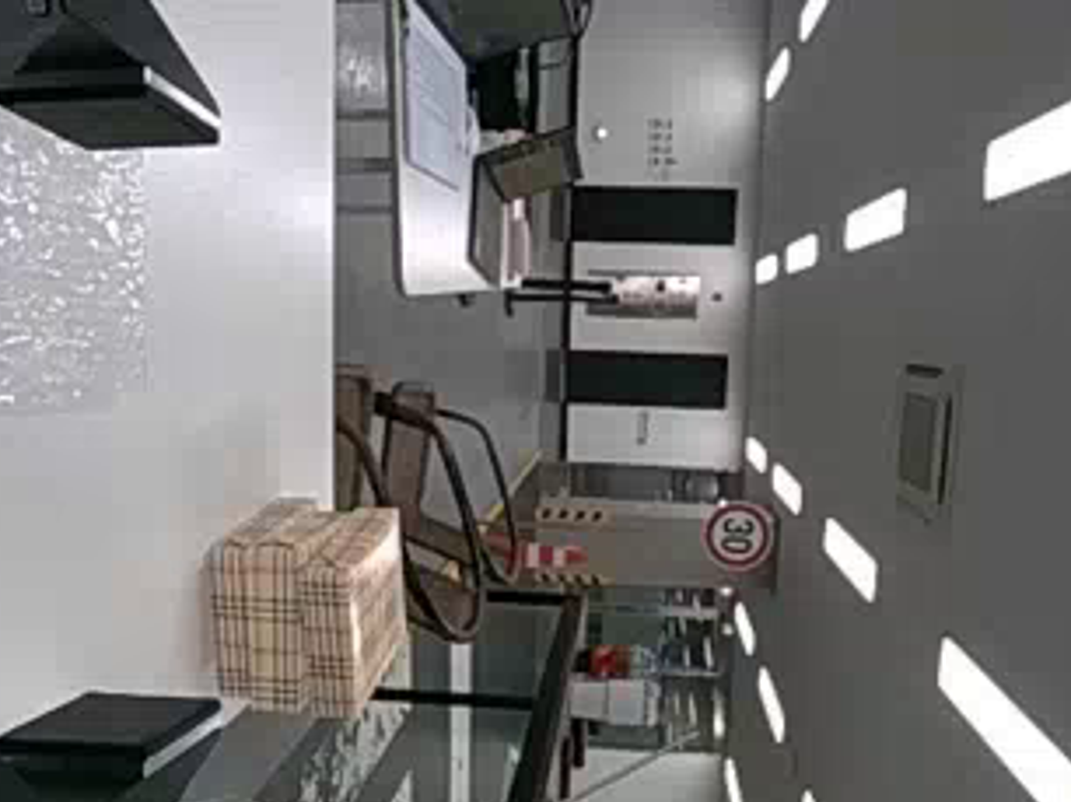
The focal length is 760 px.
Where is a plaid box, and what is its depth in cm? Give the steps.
Position in the image: (355, 572)
Edges: (348, 517), (361, 709)
Apparent size = sqrt((361 - 348)^2 + (709 - 517)^2) = 192 px
True size: about 12.4 cm
Distance = focal length * true size / apparent size = 760 * 12.4 / 192 = 49.1 cm
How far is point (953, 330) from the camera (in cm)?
393.8
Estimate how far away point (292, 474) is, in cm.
58.4
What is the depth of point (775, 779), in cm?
733.0
